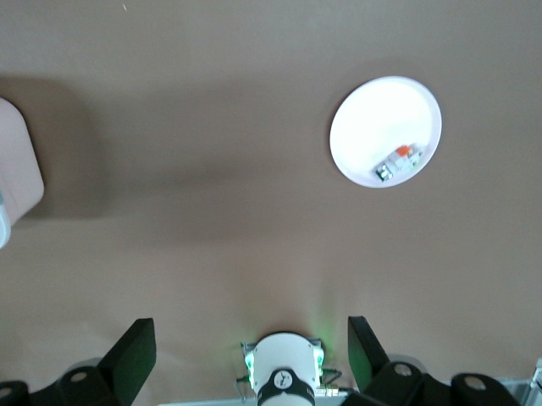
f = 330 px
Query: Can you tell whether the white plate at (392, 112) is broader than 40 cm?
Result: no
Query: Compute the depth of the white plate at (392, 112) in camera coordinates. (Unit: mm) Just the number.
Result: 541
